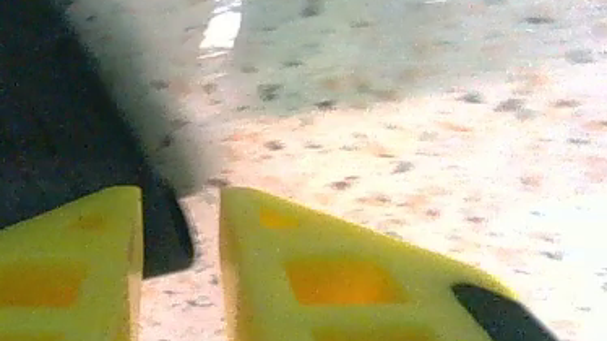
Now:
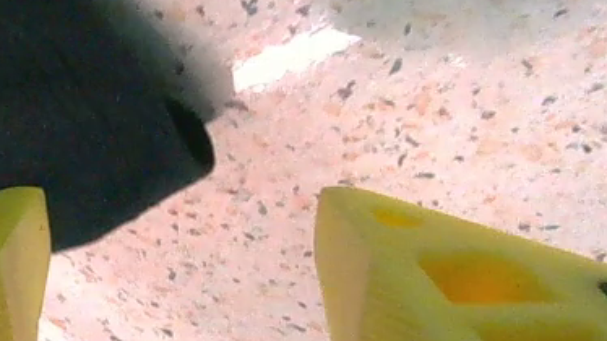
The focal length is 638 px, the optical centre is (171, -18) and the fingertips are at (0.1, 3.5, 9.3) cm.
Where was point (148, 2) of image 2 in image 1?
[151, 72]
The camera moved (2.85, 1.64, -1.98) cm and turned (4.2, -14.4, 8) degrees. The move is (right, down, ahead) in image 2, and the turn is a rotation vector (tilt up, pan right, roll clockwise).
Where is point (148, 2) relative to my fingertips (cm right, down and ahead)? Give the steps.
In image 1: (151, 72)
Lens distortion: small
Without the rotation = (151, 72) rotated by (-4.2, 14.4, -8) degrees = (331, 114)
Parallax in x = 331 - 148 = 183 px
Pixels from centre = 331 - 171 = 160 px
Depth = (focal length · move right - pixels from centre · move ahead) / parallax = (638 · 2.85 - 160 · (-1.98)) / 183 = (1818.3 - (-316.8)) / 183 = 2135.1 / 183 = 11.7 cm
Right of the camera = (x - centre x) · depth / focal length = (148 - 171) · 11.7 / 638 = -0.4 cm
Down from the camera = (y - centre y) · depth / focal length = (2 - (-18)) · 11.7 / 638 = 0.4 cm
From the fingertips = (right, down, depth) - fingertips = (-0.4, 0.4, 11.7) - (0.1, 3.5, 9.3) = (-0.5, -3.1, 2.4) cm
Between the fingers? no
